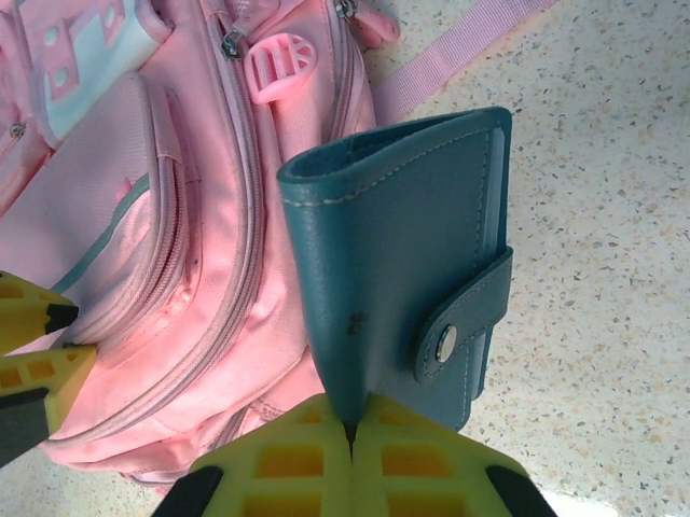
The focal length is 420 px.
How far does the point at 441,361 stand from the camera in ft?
0.375

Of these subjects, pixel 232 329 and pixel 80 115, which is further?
pixel 80 115

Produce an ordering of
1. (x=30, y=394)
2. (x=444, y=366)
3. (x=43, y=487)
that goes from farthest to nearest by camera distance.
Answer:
(x=43, y=487)
(x=30, y=394)
(x=444, y=366)

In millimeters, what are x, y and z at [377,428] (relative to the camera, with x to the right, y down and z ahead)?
(6, 30, 75)

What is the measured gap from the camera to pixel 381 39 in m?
0.251

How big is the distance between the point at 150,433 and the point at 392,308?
0.689 ft

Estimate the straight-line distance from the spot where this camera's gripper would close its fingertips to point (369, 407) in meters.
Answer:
0.011

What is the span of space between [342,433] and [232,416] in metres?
0.176

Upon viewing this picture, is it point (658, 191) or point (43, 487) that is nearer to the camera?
point (658, 191)

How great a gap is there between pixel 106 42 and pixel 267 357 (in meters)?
0.208

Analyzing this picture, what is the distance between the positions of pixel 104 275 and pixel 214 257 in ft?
0.209

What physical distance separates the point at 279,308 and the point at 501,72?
170mm

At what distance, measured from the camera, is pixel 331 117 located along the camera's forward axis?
21.9 centimetres

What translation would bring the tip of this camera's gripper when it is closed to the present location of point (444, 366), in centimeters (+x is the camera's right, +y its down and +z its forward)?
(2.6, -0.5, 2.6)

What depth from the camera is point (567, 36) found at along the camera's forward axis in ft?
0.687

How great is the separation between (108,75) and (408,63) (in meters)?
0.177

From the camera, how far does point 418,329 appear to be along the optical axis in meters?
0.102

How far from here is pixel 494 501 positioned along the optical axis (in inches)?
2.13

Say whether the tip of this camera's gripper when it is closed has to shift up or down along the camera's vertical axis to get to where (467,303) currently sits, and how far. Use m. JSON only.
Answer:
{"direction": "up", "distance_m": 0.024}

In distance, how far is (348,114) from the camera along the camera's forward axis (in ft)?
0.744

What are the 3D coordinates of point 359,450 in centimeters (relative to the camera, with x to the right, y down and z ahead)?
(0.2, 3.0, 6.7)

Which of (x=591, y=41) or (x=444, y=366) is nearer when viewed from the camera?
(x=444, y=366)

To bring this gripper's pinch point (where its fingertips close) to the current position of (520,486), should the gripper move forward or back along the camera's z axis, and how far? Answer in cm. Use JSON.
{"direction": "back", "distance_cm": 3.6}

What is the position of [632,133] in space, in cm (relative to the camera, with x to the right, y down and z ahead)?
(13.4, -6.1, 19.6)

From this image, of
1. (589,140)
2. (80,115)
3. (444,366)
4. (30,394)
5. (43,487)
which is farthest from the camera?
(43,487)

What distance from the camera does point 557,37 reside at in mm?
211

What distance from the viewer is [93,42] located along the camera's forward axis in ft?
0.831
